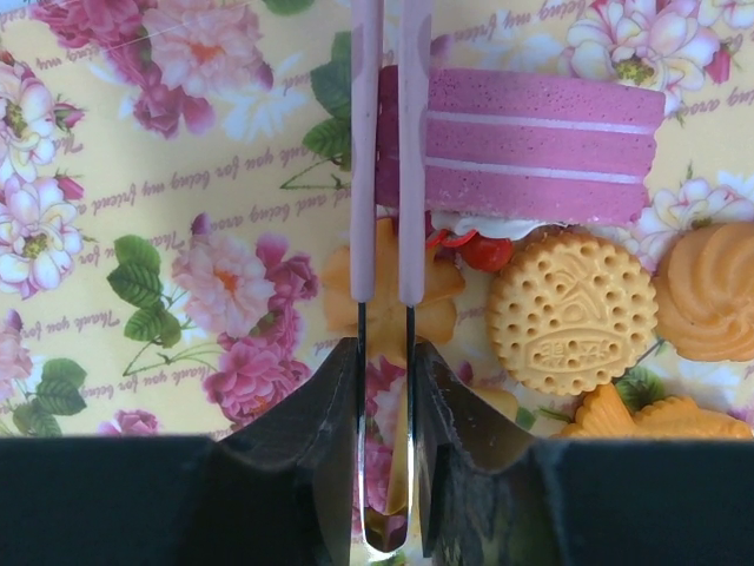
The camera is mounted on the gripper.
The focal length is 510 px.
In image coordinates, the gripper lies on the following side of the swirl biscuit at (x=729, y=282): left.
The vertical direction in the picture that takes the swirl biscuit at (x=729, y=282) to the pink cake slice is up.
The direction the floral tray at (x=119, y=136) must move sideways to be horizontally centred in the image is right.
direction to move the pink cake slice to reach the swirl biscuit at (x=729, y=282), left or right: right
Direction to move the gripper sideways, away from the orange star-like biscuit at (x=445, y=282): left.
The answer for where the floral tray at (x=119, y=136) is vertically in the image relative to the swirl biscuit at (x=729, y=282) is up.
